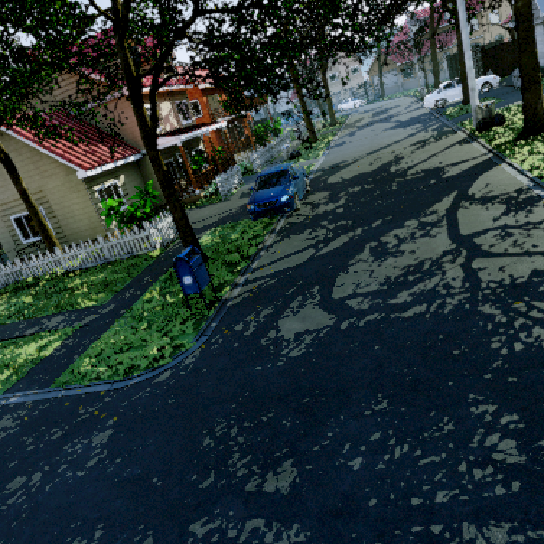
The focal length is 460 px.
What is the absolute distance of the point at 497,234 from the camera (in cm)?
914

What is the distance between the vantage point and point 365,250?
34.4 feet

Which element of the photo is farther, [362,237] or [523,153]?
[523,153]

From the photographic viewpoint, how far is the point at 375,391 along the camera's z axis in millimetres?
5663

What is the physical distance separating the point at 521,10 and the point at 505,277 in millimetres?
11399

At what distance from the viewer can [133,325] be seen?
10.1 metres

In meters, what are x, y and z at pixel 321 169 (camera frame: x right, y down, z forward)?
(2.40, -5.12, 23.63)

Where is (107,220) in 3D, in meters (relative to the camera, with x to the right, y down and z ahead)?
(-6.24, -1.94, 17.15)

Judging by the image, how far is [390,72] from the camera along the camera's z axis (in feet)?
229

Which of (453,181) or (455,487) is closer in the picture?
(455,487)

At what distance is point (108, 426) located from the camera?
6661 mm

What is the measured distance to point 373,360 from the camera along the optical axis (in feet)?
20.8

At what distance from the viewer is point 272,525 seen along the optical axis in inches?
166

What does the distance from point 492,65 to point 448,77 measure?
25.0 m

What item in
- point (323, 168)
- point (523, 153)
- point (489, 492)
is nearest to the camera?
point (489, 492)

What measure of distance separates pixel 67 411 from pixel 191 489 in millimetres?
3568

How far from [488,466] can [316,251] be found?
764 cm

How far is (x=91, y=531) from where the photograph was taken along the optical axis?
477cm

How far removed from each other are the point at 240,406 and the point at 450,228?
253 inches

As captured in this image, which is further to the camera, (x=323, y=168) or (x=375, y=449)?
(x=323, y=168)

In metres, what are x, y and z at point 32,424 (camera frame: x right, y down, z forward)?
(-4.00, 2.55, 7.39)

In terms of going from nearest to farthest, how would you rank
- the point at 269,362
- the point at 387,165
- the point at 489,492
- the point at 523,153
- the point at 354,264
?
the point at 489,492 < the point at 269,362 < the point at 354,264 < the point at 523,153 < the point at 387,165

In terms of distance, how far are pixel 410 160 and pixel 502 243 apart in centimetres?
1060
